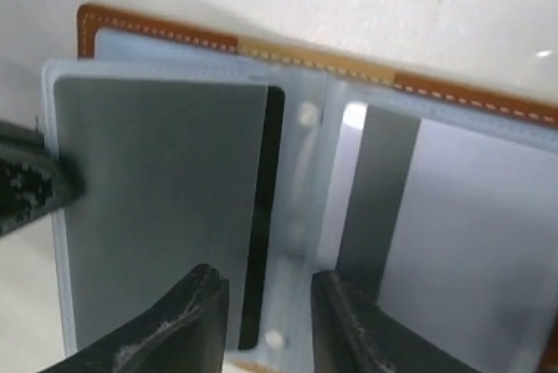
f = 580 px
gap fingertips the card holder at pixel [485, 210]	5.4 centimetres
